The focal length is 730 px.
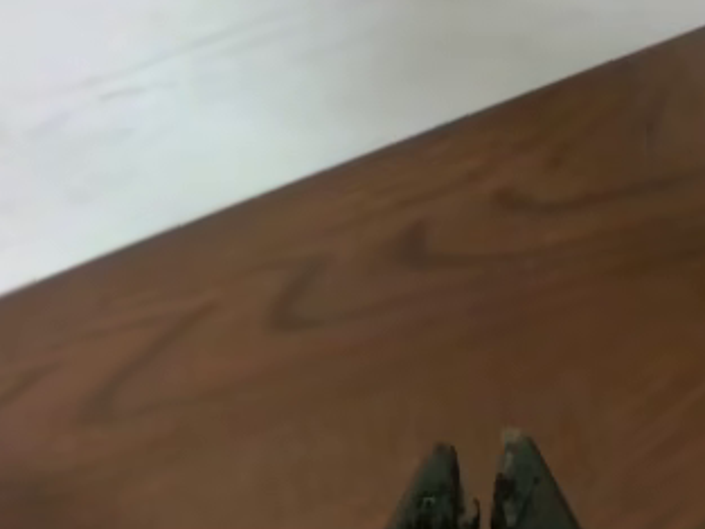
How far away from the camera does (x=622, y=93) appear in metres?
0.500

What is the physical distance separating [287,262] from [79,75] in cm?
17.9

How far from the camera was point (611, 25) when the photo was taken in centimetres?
47.6

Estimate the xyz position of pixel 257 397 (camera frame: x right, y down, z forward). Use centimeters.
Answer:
(-5.8, 8.4, 48.3)

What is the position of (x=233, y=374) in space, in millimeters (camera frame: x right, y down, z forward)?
(-75, 71, 493)

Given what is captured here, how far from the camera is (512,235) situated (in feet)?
1.577

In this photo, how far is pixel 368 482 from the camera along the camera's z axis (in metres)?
0.446

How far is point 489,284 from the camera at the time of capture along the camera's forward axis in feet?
1.549

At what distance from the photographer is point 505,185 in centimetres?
49.5

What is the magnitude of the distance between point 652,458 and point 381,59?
288mm

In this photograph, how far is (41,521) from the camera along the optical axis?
19.19 inches

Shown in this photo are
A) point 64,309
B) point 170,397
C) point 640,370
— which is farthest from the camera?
point 64,309

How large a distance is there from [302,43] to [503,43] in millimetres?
134

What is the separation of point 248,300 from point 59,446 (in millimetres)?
150

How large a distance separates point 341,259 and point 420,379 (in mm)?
100

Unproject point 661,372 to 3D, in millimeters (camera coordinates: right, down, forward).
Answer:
(188, 66, 425)

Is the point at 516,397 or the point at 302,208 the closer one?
the point at 516,397

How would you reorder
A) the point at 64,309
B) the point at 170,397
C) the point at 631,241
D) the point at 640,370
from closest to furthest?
1. the point at 640,370
2. the point at 631,241
3. the point at 170,397
4. the point at 64,309

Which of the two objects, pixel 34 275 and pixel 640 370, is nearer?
pixel 640 370

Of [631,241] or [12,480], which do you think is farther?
[12,480]

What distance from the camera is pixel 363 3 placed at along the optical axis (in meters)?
0.401

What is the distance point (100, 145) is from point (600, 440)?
33.9cm

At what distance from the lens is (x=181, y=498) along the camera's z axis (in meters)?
0.471
